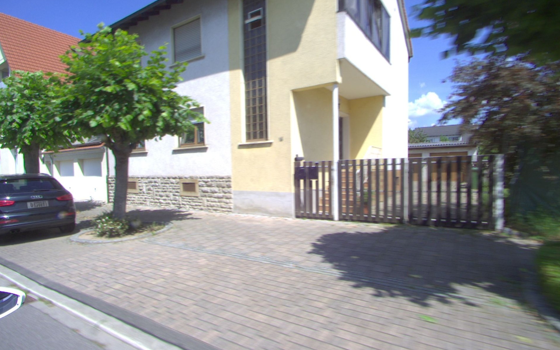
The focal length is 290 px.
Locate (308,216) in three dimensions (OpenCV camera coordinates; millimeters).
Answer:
(804, 1130, 8193)

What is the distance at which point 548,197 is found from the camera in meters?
5.89

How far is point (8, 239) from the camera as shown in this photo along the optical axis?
7041mm

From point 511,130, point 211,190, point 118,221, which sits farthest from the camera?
point 211,190

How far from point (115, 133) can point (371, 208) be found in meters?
6.46

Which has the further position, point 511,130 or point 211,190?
point 211,190

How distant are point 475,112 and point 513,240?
8.23 ft

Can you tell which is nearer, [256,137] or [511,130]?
[511,130]

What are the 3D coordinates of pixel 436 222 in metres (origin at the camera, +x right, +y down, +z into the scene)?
(3.54, 1.03, 6.51)

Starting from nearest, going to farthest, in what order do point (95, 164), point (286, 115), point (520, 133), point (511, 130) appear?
1. point (511, 130)
2. point (520, 133)
3. point (286, 115)
4. point (95, 164)

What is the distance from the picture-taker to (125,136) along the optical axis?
7405mm

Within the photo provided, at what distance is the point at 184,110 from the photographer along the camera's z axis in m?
7.55

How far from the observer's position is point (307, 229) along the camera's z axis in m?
7.01

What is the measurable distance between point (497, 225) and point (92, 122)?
332 inches

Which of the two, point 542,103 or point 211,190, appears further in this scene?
point 211,190

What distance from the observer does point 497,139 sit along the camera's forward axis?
6.45 m

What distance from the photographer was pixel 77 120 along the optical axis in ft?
19.5

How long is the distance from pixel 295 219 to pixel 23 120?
29.9ft

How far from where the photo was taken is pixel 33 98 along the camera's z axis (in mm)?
9606

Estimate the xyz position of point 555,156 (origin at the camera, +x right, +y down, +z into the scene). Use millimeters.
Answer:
(5200, -336, 5444)

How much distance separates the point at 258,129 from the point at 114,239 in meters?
4.87

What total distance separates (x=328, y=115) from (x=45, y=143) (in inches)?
375

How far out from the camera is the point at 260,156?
8.99 meters
